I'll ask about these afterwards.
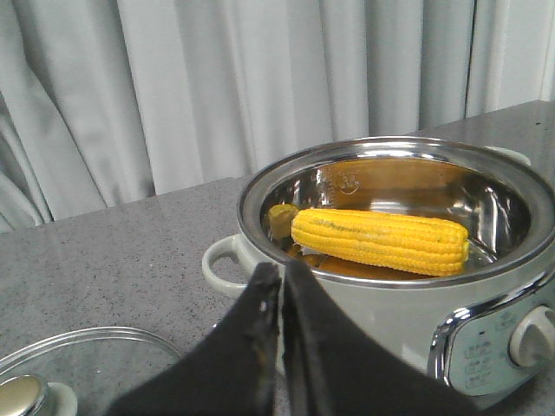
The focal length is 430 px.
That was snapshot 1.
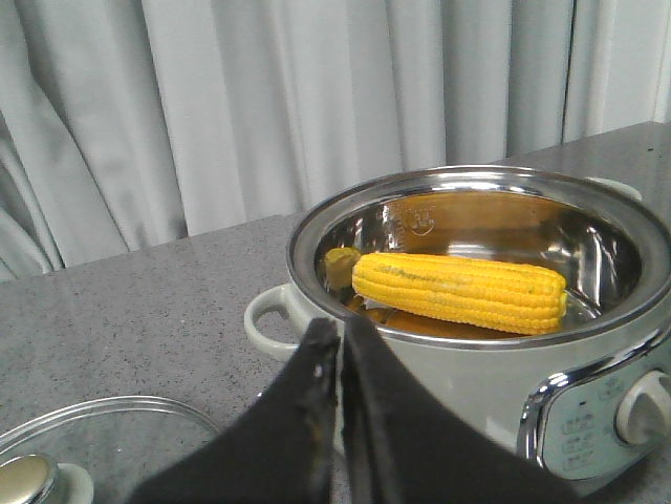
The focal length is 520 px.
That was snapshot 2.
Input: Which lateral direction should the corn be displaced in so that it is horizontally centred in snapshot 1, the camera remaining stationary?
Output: left
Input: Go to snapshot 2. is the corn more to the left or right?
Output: right
